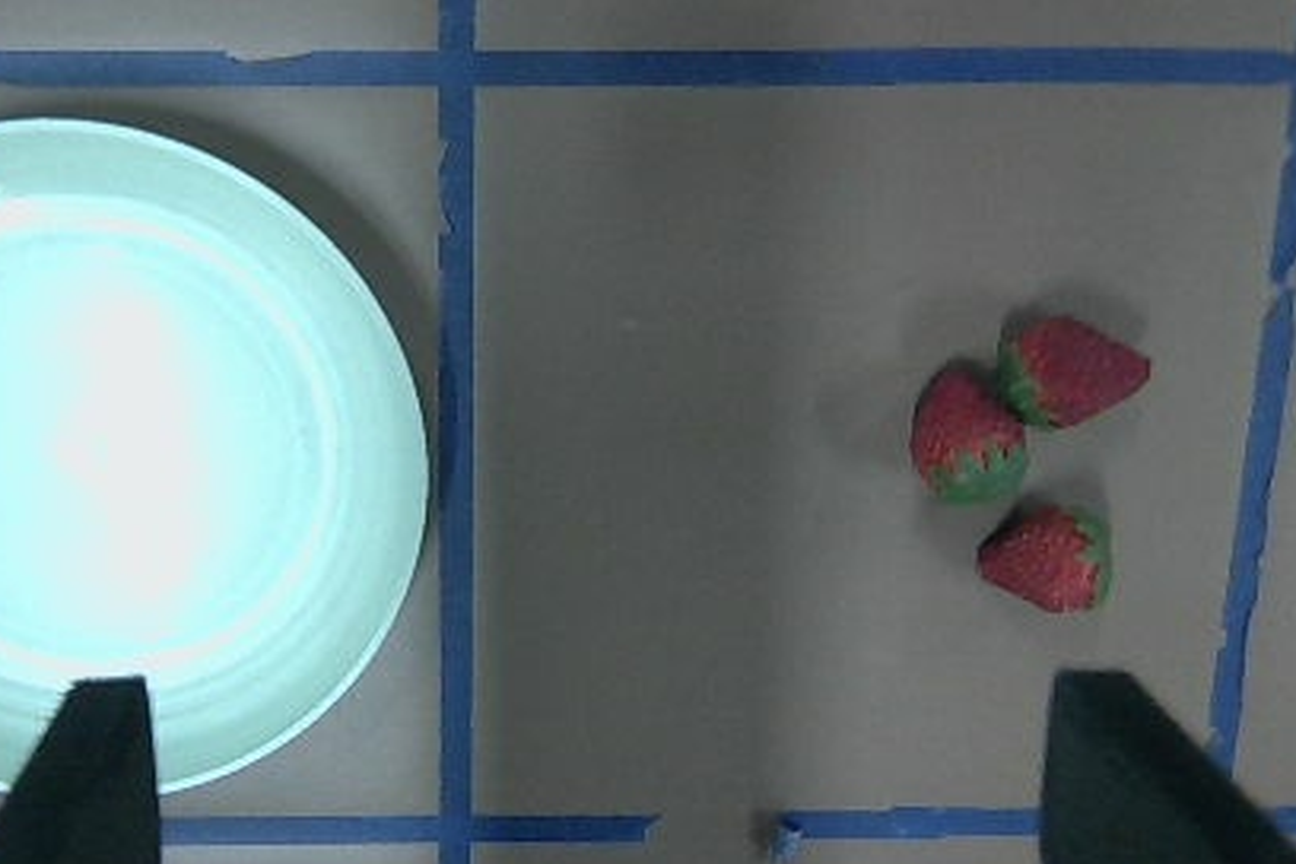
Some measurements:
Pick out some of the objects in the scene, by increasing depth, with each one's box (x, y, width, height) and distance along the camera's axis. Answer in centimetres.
1. red strawberry: [1001, 314, 149, 115], 40.5 cm
2. red strawberry: [908, 365, 118, 137], 40.9 cm
3. red strawberry: [978, 505, 134, 108], 42.0 cm

